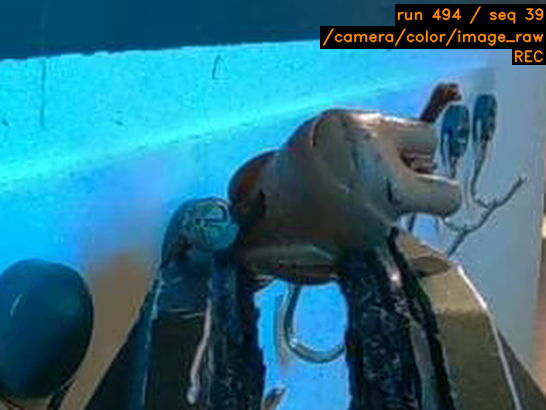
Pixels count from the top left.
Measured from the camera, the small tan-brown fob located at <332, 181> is 10 cm away.
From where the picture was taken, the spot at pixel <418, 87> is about 24 cm away.
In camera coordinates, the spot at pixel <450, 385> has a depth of 8 cm.
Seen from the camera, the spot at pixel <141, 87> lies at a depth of 12 cm.
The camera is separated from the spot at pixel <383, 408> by 8 cm.
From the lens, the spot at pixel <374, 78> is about 21 cm away.
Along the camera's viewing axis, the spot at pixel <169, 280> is 10 cm out.
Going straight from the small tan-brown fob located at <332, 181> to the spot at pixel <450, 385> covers 3 cm.
